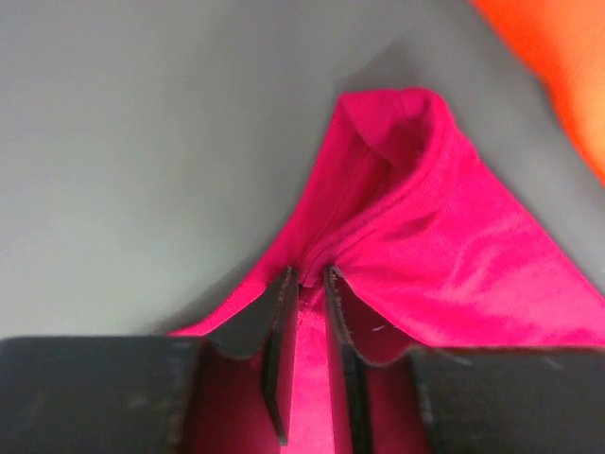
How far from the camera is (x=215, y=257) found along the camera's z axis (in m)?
0.15

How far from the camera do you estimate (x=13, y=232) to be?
0.15m

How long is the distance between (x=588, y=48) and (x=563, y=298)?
0.10 meters

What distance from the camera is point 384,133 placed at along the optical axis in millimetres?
121

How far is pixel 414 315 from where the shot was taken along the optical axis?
0.499 ft

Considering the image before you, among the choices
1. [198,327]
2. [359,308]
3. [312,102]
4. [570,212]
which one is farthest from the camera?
[198,327]

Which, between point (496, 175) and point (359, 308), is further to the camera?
point (496, 175)

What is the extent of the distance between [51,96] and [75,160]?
0.87 inches

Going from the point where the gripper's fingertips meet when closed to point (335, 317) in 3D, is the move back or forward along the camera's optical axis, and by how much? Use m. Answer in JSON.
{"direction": "back", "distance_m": 0.057}

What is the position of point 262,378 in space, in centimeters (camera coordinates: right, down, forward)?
(-0.7, 2.3, 5.6)

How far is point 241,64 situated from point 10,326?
16.0 cm

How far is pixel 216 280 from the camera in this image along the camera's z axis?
0.16 m

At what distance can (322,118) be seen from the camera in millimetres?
126

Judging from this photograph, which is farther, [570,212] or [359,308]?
[570,212]

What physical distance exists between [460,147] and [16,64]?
14.7 centimetres

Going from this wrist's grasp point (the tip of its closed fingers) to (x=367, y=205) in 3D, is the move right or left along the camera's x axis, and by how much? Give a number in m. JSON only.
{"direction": "right", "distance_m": 0.020}

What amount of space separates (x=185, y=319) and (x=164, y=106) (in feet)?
0.31

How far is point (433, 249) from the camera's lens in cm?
13.8

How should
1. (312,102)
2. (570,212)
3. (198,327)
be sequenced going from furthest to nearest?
(198,327)
(570,212)
(312,102)

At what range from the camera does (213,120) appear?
126 millimetres

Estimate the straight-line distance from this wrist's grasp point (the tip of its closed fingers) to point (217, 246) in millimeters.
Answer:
39

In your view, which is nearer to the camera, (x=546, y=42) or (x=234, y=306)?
(x=546, y=42)

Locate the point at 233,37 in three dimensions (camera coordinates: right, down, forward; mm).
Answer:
(-23, -59, 114)

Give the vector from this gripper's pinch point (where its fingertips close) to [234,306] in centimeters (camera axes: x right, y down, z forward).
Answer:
(-3.2, 1.4, 0.7)

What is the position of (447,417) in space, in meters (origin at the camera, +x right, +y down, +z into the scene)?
(0.011, 0.015, 0.030)

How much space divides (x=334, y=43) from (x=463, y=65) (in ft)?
0.14

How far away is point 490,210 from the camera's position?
0.13m
